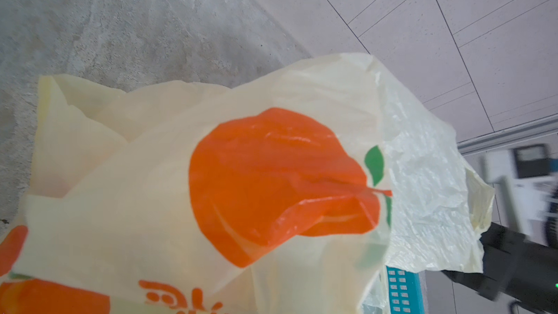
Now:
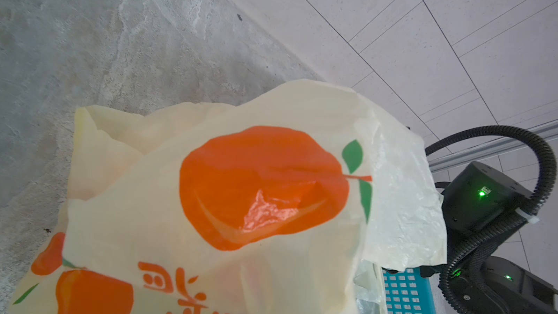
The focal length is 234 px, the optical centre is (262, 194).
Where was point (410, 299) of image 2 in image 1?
[399, 294]
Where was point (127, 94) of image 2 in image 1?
[103, 66]
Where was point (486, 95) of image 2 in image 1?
[481, 89]
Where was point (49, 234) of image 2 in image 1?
[7, 226]
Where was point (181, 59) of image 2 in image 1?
[166, 29]
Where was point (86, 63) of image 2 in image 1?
[52, 25]
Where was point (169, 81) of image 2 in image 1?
[152, 53]
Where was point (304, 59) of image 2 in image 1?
[301, 41]
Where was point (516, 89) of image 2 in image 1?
[511, 84]
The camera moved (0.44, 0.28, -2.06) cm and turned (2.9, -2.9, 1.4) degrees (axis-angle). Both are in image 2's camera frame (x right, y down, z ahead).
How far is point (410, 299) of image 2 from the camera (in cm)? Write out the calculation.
In image 1: (399, 294)
Lens distortion: small, but non-square pixels can throw off triangulation
Estimated depth ≈ 38.3 cm
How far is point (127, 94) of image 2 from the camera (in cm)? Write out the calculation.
In image 1: (103, 66)
Lens distortion: small, but non-square pixels can throw off triangulation
Estimated depth ≈ 25.9 cm
